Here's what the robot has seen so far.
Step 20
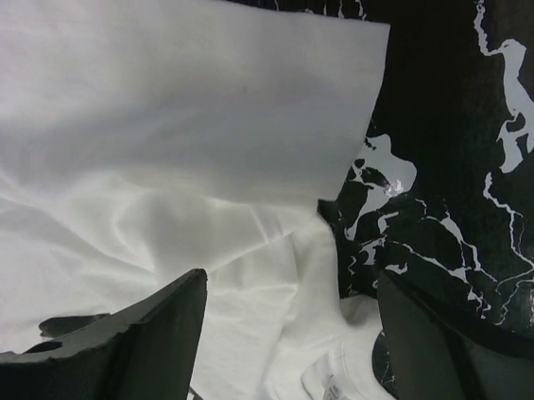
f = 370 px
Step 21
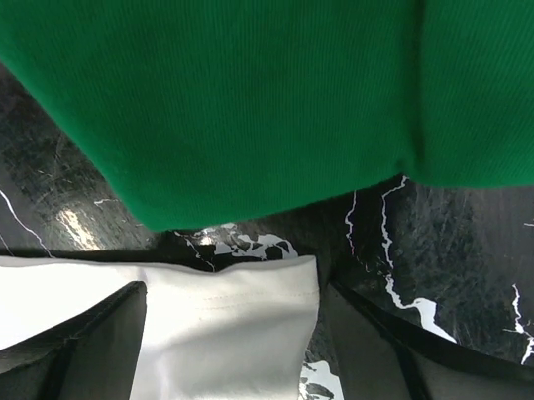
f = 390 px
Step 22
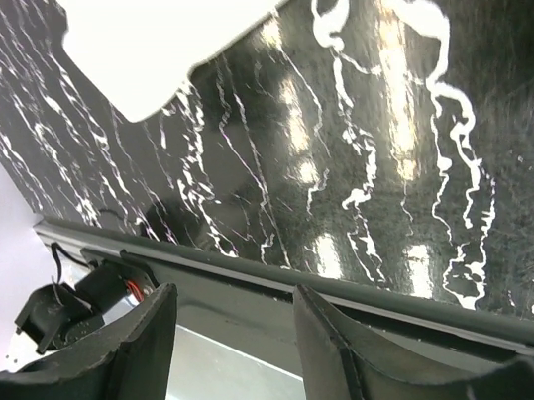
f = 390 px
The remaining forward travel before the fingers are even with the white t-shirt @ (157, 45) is 6 in.
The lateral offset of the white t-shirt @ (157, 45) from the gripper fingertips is 2 in to the left.
